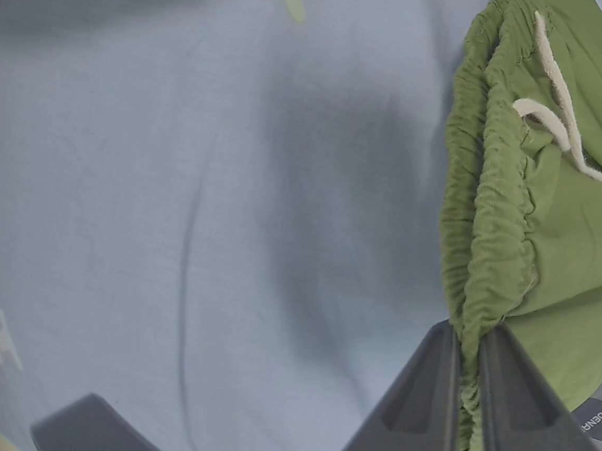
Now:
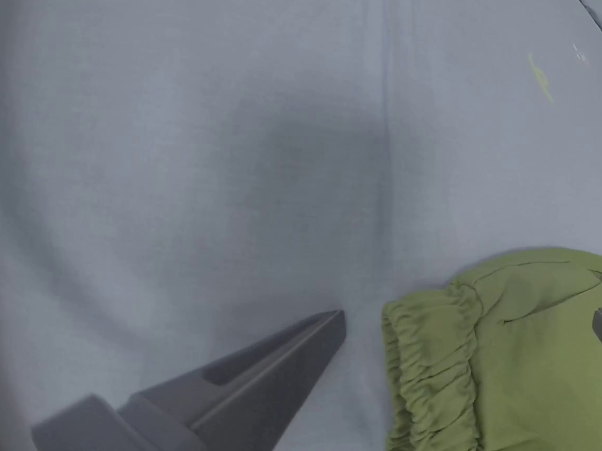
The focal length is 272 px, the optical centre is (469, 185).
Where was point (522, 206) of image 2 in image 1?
out of view
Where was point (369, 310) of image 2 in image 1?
out of view
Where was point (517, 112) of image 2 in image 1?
out of view
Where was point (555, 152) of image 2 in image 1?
out of view
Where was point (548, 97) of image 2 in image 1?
out of view
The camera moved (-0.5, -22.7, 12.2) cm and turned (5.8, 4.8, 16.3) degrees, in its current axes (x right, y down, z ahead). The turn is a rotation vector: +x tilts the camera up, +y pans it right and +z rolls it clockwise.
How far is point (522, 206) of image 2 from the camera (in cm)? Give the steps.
In image 1: out of view, so can't triangulate
Estimated depth ≈ 15.7 cm
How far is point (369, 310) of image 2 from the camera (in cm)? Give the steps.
In image 1: out of view, so can't triangulate
Estimated depth ≈ 8.3 cm
